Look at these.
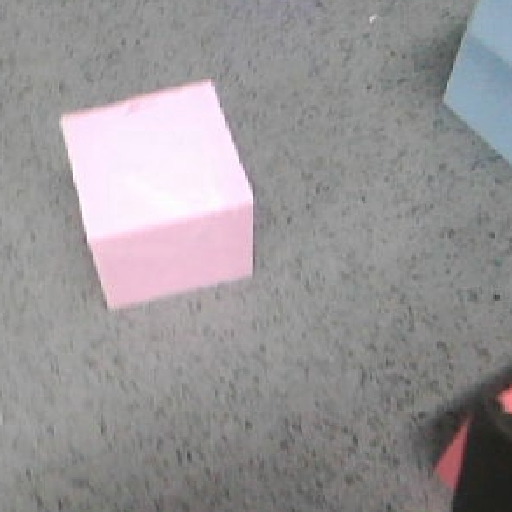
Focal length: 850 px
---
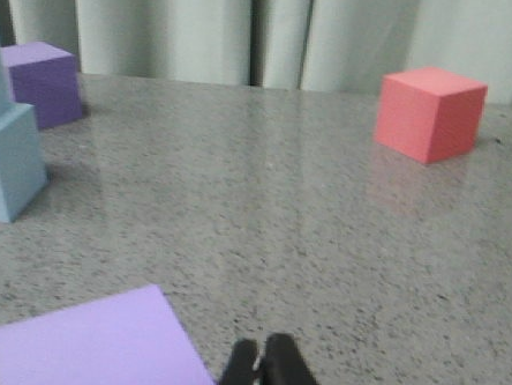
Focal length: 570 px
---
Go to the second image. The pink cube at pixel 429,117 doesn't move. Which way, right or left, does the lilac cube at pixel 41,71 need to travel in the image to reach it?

right

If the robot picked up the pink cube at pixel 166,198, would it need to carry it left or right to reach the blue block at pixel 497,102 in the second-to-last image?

right

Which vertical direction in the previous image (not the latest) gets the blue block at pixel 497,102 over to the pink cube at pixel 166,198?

down

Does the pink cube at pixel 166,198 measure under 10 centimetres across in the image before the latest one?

yes

